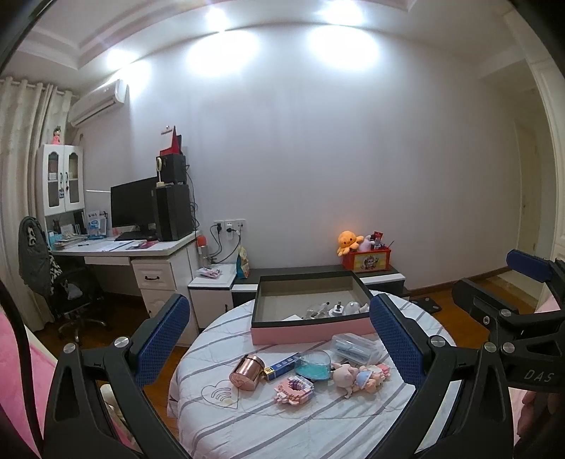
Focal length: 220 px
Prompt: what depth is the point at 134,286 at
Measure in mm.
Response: 1778mm

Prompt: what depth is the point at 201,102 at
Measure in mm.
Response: 1412mm

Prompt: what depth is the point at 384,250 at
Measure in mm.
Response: 1379mm

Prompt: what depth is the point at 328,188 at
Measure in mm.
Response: 1512mm

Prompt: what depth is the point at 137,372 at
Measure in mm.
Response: 55mm

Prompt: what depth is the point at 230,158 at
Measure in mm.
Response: 1490mm

